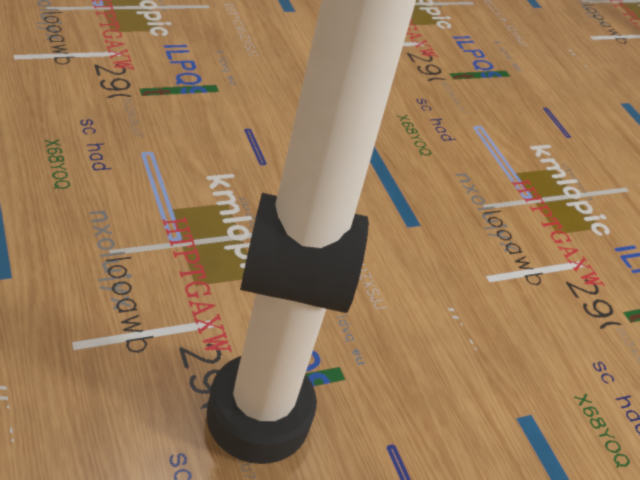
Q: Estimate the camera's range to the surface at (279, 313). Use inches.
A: Roughly 20.2 inches
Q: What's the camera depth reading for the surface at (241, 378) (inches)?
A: Roughly 22.9 inches
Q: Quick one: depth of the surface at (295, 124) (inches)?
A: Roughly 17.9 inches
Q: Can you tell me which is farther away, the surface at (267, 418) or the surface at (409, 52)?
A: The surface at (409, 52)
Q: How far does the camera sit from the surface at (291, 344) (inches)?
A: Roughly 21.0 inches
